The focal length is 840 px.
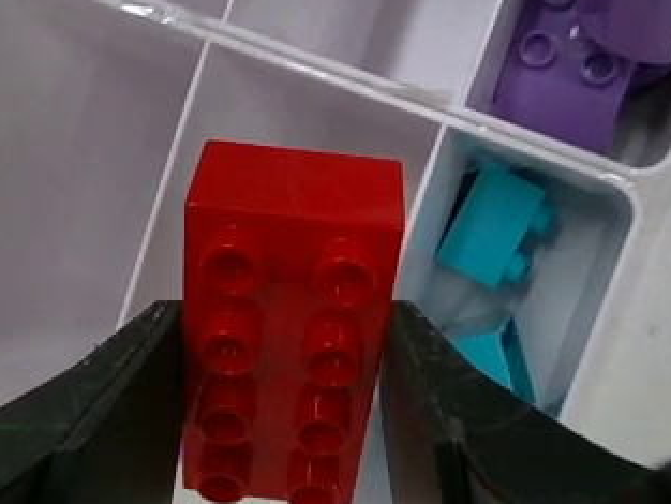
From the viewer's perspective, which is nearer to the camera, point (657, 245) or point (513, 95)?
point (513, 95)

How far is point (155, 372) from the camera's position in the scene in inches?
4.92

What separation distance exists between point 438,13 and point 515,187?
7.1 cm

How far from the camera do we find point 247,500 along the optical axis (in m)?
0.30

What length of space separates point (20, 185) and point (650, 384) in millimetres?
194

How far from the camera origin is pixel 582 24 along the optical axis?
0.20 metres

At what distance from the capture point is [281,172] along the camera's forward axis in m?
0.12

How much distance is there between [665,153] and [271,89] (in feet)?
0.31

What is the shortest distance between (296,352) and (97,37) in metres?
0.11

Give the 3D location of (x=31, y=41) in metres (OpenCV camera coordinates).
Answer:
(-0.069, -0.048, 0.187)

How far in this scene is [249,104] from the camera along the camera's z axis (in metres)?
0.20

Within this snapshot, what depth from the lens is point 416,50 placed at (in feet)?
0.90

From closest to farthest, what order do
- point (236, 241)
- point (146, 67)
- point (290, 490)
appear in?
point (236, 241), point (290, 490), point (146, 67)

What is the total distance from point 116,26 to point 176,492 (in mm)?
181

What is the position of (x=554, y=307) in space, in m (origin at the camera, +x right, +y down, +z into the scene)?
(0.068, 0.017, 0.266)

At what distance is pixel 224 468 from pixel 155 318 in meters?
0.03

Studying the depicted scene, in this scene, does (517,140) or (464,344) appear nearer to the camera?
(517,140)

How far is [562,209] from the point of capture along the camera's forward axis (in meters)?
0.26

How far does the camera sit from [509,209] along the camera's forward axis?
0.24 metres

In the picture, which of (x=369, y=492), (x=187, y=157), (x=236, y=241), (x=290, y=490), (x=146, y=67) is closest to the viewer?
(x=236, y=241)

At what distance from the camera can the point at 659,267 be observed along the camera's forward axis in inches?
10.32

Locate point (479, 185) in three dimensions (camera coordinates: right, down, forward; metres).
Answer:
(0.041, -0.019, 0.240)

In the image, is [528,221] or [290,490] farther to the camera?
[528,221]
